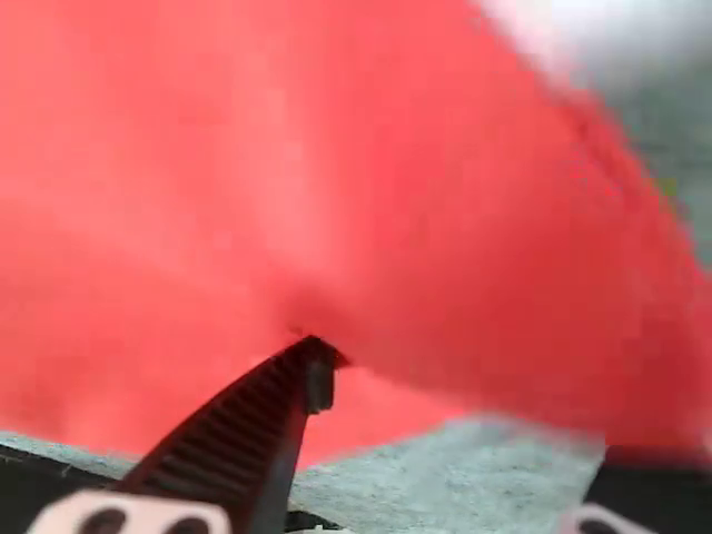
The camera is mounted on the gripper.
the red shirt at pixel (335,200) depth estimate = 9.5 cm.
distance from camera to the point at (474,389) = 13.8 cm.
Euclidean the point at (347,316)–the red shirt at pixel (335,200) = 3.6 cm.
